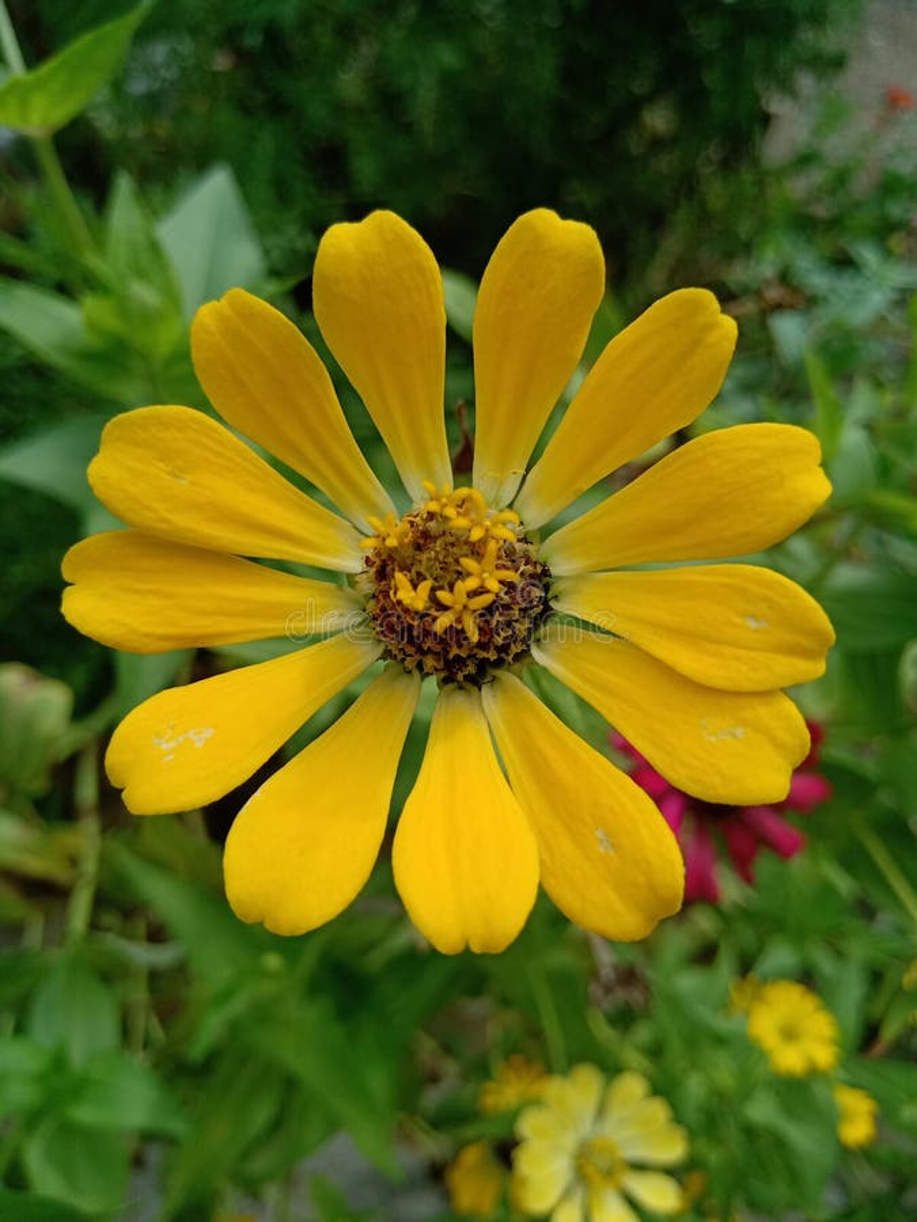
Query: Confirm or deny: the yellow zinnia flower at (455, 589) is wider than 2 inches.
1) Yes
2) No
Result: 1) Yes
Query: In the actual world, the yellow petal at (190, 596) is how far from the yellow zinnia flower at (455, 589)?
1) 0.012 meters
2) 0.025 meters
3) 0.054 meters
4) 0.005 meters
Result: 2) 0.025 meters
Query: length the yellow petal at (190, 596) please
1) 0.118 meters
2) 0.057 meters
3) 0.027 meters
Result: 3) 0.027 meters
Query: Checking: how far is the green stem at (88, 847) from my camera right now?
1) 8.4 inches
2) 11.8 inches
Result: 1) 8.4 inches
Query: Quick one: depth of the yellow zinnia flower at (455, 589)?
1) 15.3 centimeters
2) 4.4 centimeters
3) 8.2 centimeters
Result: 1) 15.3 centimeters
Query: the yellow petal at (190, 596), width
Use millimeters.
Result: 9 millimeters.
